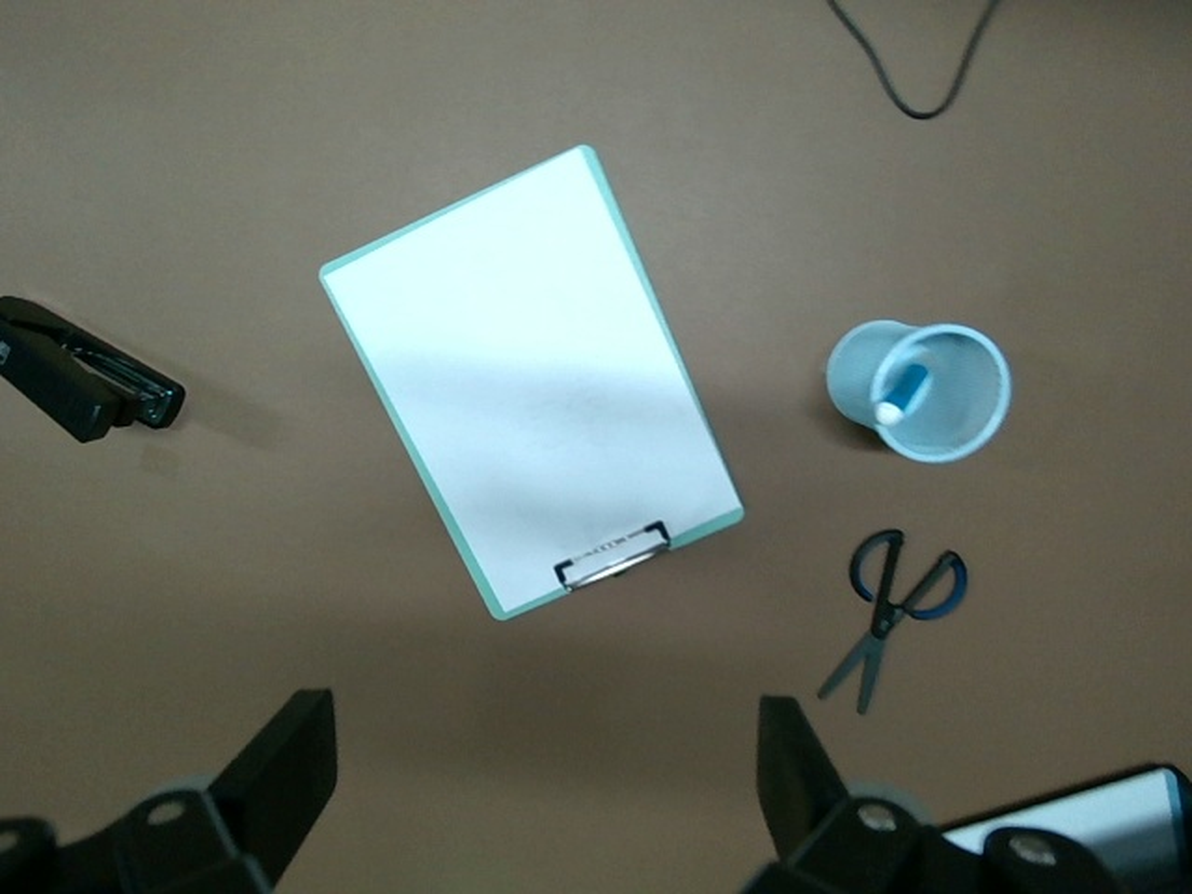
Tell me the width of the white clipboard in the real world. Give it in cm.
approximately 22.0 cm
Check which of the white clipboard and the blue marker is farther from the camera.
the white clipboard
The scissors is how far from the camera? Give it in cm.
approximately 59.3 cm
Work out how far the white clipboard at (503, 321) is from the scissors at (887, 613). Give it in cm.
approximately 39.0 cm
